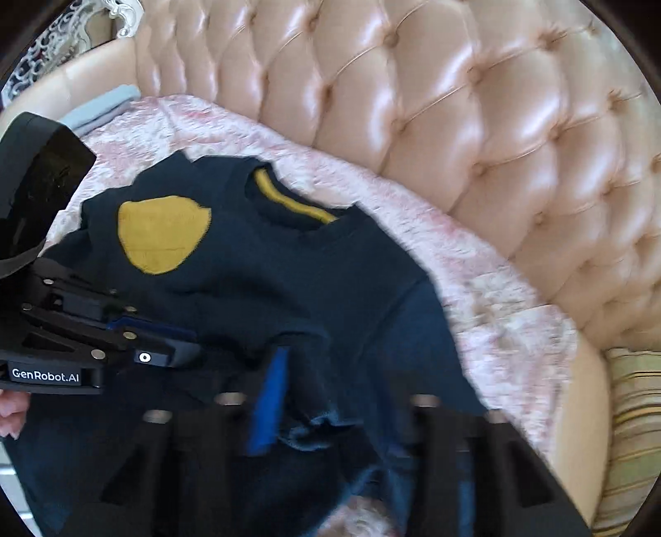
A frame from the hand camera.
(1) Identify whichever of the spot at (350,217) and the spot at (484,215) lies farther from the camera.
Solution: The spot at (484,215) is the more distant one.
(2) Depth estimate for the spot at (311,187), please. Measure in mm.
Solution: About 288 mm.
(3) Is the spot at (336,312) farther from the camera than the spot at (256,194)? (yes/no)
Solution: no
